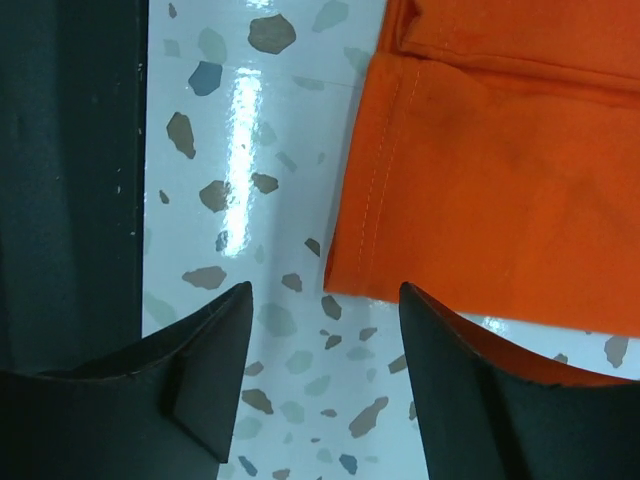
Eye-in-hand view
Input: So how far away from us is the point at (293, 395) in this picture?
Output: It's 20.9cm away.
Input: What is the depth value of the point at (343, 144)?
Output: It's roughly 17.1cm from the lens.
Input: Compute the depth of the point at (381, 299) in camera coordinates.
Output: The camera is 18.5cm from the point at (381, 299).
Input: Of the point at (34, 246) and the point at (600, 390), which is a longer way from the camera?
Output: I think the point at (34, 246).
Input: The point at (489, 272) — depth?
Output: Approximately 18.4cm.
